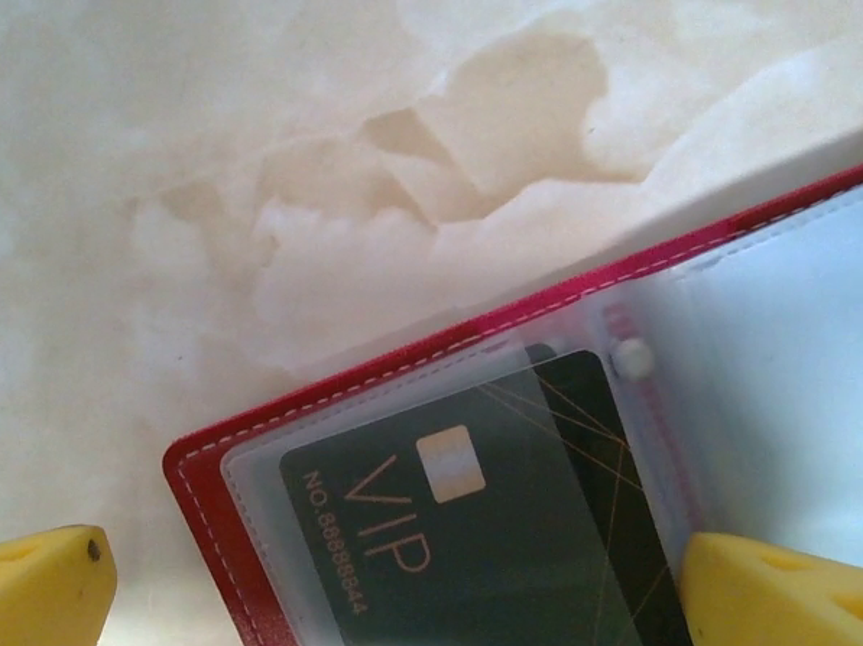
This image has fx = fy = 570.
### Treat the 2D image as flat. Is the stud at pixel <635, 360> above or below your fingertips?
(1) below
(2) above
2

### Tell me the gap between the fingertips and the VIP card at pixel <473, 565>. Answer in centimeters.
1.3 centimeters

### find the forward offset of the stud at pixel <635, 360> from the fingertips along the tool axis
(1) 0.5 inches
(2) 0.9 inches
1

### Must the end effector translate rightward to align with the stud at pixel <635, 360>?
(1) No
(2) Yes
2

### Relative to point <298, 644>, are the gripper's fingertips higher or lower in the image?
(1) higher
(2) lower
1

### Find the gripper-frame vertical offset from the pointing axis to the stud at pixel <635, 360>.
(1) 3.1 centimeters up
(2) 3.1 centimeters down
1

